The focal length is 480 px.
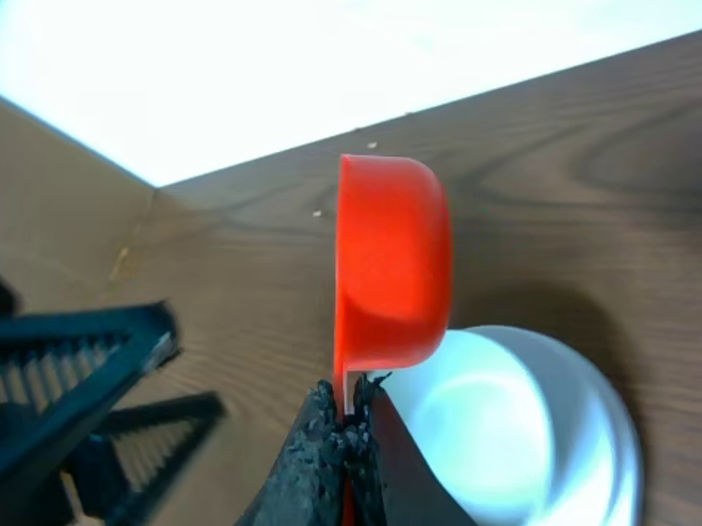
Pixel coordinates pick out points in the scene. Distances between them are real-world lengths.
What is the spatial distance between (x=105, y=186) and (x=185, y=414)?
30.34 inches

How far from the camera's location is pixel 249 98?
1.894ft

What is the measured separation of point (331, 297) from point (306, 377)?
0.266 ft

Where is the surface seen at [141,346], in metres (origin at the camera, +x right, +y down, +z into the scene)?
(-0.069, 0.027, 0.155)

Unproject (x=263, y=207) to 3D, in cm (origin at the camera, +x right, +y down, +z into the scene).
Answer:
(-11.6, -7.4, 63.5)

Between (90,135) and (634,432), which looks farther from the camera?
(90,135)

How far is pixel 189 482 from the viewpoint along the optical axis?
1.615 feet

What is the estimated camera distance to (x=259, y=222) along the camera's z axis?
0.629 meters

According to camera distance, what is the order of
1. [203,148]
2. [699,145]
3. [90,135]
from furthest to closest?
[90,135], [203,148], [699,145]

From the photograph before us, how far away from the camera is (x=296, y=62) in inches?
19.51

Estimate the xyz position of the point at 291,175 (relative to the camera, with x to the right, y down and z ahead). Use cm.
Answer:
(-7.8, -11.5, 62.5)

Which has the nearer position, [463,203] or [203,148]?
[463,203]

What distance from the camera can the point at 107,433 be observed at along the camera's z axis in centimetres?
23.7

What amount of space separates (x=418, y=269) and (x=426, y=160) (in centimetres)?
40.6

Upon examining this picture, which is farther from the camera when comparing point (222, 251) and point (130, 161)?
point (130, 161)

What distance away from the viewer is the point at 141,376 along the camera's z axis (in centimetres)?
15.2

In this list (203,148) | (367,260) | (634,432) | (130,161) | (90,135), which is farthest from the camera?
(130,161)

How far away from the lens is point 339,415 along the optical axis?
8.7 cm

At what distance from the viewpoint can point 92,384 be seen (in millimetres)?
143

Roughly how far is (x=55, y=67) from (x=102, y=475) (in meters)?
0.621

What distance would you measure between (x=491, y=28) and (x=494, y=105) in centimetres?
7.2

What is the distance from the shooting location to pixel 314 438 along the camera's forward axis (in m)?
0.079

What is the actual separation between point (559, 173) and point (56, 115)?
0.779 m
